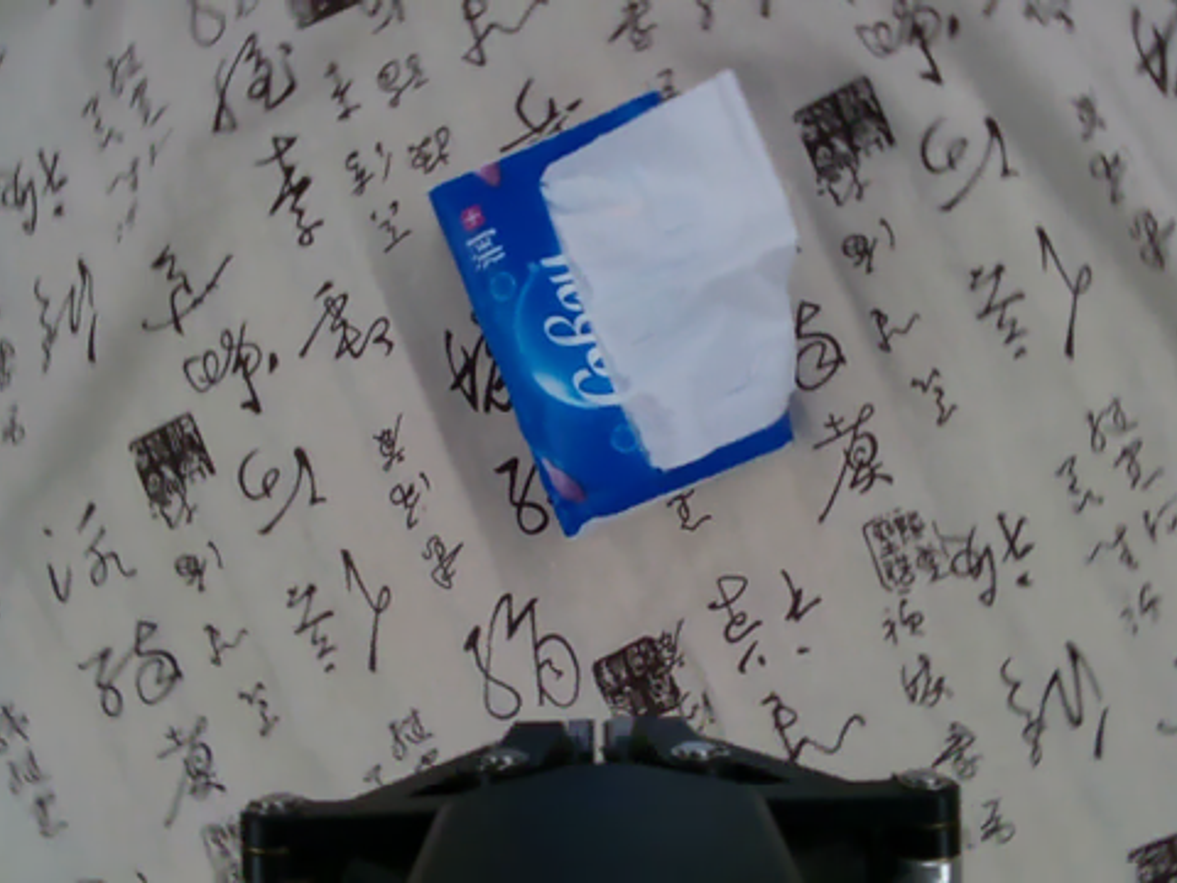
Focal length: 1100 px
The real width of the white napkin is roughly 7.8 centimetres.
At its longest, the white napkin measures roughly 11.6 centimetres.
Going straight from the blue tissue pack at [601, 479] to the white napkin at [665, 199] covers 10.1 centimetres.
